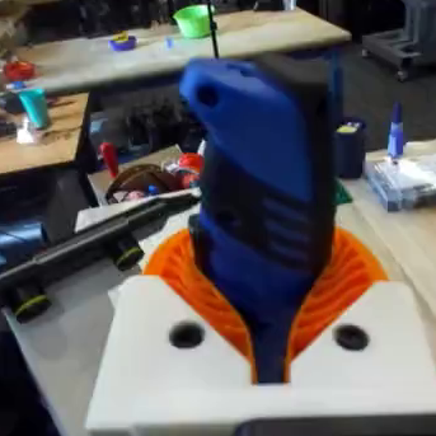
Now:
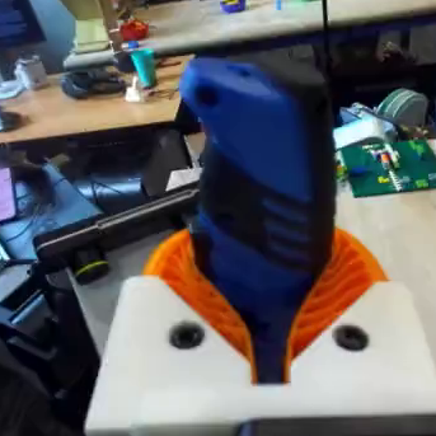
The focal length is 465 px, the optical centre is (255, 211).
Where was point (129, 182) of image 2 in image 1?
[27, 228]
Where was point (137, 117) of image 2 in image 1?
[33, 159]
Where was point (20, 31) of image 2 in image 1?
out of view
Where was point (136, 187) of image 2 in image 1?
[37, 233]
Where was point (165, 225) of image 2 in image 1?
[103, 255]
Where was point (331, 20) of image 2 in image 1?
[221, 56]
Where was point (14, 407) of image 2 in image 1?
out of view
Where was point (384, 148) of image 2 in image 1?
hidden
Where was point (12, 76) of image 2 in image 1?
out of view
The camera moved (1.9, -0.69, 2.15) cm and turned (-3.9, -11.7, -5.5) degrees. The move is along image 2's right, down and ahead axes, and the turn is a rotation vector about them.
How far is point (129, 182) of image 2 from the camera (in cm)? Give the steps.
In image 1: (27, 228)
Lens distortion: small
Without the rotation = (27, 228) rotated by (3.9, 11.7, 5.5) degrees = (136, 180)
Shift in x = 136 − 129 = 7 px, too small to triangulate
Depth ≈ 150.5 cm
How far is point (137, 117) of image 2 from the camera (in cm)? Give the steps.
In image 1: (33, 159)
Lens distortion: small
Without the rotation = (33, 159) rotated by (3.9, 11.7, 5.5) degrees = (146, 116)
Shift in x = 146 − 137 = 9 px, too small to triangulate
Depth ≈ 151.3 cm
